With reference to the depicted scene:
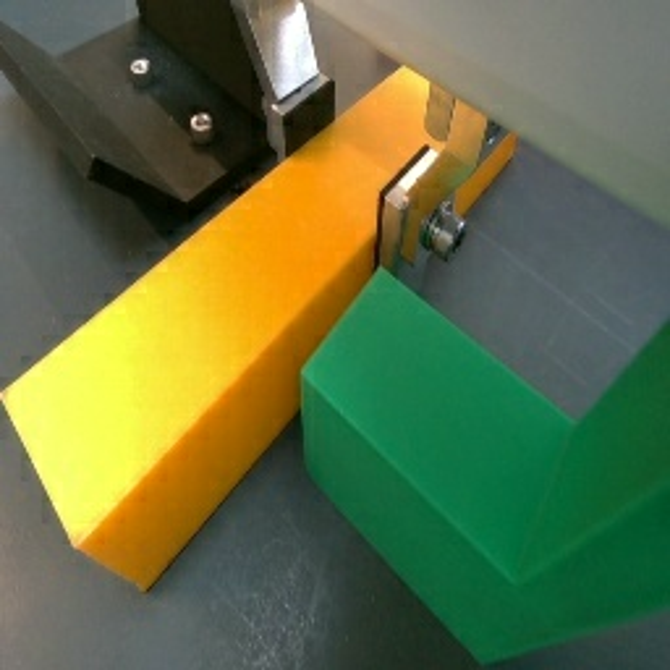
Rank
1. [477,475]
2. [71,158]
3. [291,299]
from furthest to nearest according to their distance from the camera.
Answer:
[71,158]
[291,299]
[477,475]

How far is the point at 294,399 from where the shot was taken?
0.413 ft

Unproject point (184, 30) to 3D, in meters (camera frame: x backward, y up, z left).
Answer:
(-0.202, 0.114, 0.071)

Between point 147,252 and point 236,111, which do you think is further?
point 236,111

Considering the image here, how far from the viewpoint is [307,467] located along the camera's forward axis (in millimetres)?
122

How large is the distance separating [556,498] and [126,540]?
0.285ft

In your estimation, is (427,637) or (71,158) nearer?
(427,637)

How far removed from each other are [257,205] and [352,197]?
2.8cm

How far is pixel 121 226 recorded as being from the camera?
0.554 feet

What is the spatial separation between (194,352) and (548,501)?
78 mm

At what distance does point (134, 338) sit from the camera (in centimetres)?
9.9

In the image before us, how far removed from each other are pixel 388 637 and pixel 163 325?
83 millimetres

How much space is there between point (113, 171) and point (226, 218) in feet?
0.16

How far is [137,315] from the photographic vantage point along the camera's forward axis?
0.10 m

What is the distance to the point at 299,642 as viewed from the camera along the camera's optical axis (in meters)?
0.10

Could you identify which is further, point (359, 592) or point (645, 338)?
point (645, 338)

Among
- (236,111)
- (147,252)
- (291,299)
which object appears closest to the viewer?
(291,299)

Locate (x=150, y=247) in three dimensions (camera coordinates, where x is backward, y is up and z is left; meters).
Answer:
(-0.164, 0.026, 0.071)

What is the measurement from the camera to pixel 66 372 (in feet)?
0.31

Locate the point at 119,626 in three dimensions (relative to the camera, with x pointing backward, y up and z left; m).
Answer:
(-0.106, -0.058, 0.055)

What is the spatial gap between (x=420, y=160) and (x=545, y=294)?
0.253ft

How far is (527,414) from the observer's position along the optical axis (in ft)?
0.28

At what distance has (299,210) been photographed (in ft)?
0.40
